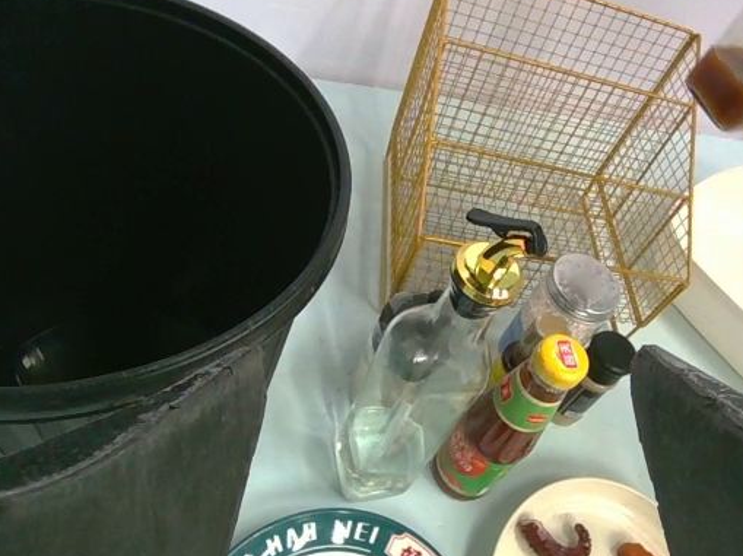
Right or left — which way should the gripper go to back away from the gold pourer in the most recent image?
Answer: Left
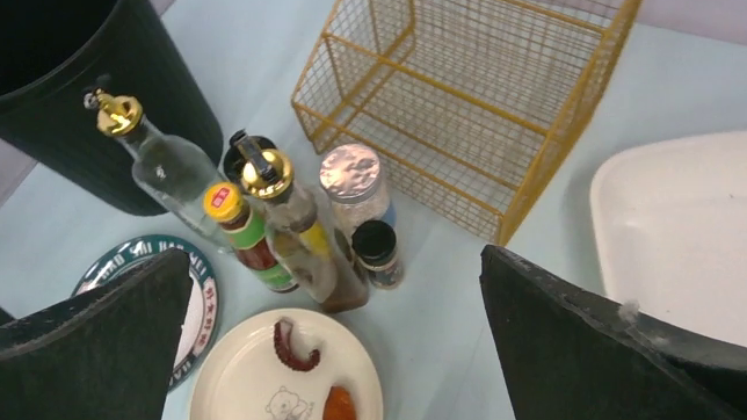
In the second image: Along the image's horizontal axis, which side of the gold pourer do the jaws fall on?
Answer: Right
